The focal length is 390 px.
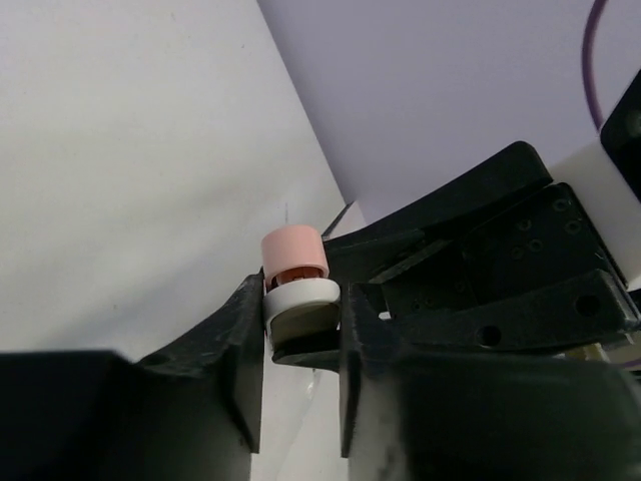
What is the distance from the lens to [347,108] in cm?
77.3

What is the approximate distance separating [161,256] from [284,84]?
1.522 ft

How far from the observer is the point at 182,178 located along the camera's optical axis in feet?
1.43

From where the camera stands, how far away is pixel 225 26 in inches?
23.48

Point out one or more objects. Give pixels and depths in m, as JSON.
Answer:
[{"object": "eraser", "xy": [292, 251], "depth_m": 0.130}]

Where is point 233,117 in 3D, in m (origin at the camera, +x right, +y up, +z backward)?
(-0.122, 0.178, -0.552)

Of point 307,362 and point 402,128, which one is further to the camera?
point 402,128

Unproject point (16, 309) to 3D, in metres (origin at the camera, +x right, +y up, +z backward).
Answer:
(-0.210, -0.045, -0.269)

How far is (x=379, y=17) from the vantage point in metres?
0.69

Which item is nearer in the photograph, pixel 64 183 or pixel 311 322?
pixel 311 322

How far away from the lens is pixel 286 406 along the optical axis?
1.599ft

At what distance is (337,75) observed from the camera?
0.75 metres

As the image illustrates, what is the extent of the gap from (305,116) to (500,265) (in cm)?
65.7

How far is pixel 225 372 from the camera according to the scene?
2.86 inches

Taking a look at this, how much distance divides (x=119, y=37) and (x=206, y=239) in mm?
231

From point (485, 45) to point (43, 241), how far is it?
27.04 inches

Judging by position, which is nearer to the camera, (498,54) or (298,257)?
(298,257)

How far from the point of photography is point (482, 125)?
2.319 feet
